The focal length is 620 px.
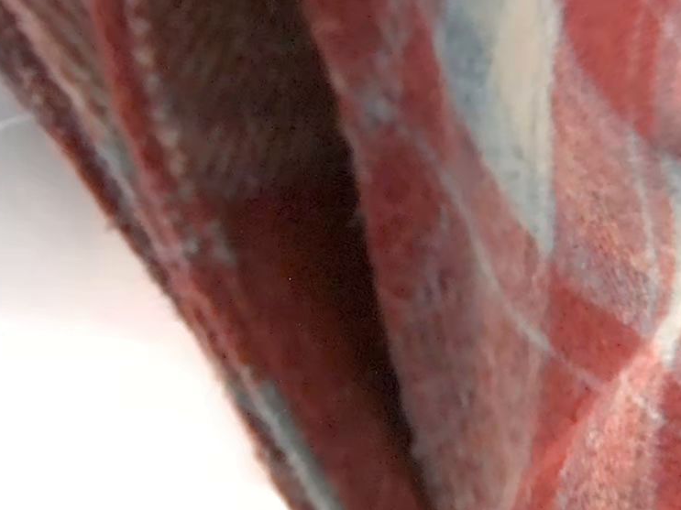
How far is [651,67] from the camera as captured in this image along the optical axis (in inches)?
5.80

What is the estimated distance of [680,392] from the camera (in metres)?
0.18

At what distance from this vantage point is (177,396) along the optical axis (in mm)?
143

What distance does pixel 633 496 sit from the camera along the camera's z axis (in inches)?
7.04

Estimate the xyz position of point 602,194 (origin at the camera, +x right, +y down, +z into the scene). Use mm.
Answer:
(66, -14, 146)

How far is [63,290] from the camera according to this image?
0.13m

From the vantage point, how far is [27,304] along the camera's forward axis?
127 mm

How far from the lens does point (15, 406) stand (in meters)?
0.13

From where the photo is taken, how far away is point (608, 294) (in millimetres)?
153

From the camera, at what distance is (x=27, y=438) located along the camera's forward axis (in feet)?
0.44
